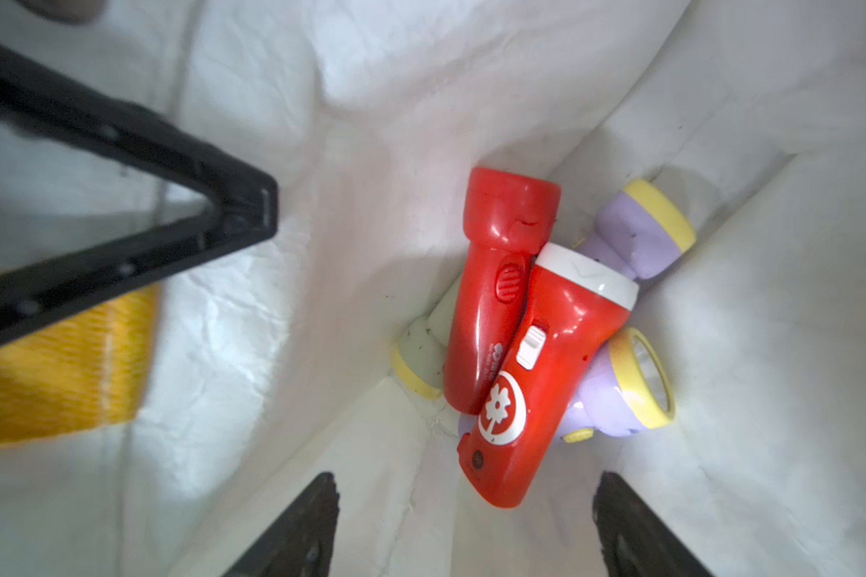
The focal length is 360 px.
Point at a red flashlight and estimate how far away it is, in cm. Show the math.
Pixel: (512, 203)
Edges: (468, 413), (517, 175)
Span in pixels = √((517 − 468)² + (413 − 175)²) = 243 px
Actual span ≈ 11.3 cm
Depth = focal length × actual span / span in pixels = 360 × 11.3 / 243 = 16.7 cm
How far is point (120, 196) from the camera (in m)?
0.076
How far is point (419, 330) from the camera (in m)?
0.224
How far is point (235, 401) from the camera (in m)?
0.109
